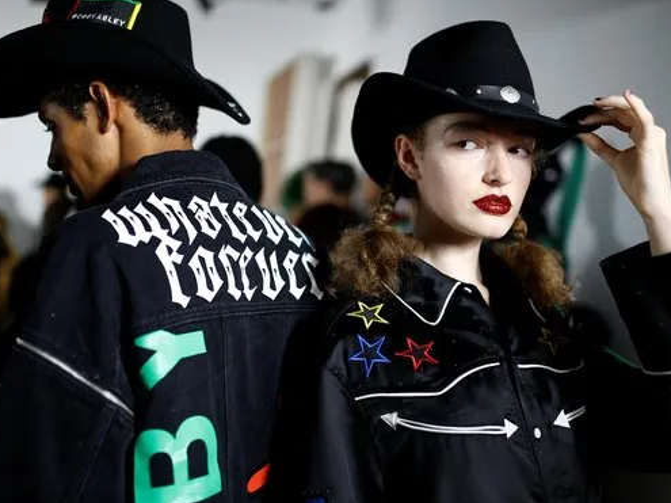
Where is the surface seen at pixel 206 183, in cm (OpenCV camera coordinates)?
(-22, -11, 127)

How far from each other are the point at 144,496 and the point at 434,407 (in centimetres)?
45

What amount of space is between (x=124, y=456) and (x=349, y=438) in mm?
330

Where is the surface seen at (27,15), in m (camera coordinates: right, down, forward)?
(-2.29, -1.76, 5.69)

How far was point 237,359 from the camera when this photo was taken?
47.2 inches

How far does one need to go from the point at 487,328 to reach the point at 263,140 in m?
5.28

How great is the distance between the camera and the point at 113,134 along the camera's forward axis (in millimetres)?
1251

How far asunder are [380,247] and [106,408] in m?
0.53

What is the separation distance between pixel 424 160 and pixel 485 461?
51 centimetres

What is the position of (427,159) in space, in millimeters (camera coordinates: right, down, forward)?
(157, -157, 1283)

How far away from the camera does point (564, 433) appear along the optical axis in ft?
4.03

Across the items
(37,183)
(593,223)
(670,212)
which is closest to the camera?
(670,212)

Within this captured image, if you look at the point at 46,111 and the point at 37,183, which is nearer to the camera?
the point at 46,111

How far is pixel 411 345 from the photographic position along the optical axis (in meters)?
1.23

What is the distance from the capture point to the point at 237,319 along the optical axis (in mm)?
1205

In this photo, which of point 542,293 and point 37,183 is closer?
point 542,293

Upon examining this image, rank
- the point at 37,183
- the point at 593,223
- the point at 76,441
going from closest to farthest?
the point at 76,441 < the point at 593,223 < the point at 37,183

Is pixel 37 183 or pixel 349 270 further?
pixel 37 183

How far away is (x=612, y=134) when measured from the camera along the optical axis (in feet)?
7.37

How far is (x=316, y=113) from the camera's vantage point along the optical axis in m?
5.57

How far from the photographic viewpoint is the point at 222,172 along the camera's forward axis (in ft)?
4.34

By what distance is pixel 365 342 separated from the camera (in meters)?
1.21

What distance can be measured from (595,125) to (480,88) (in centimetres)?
23
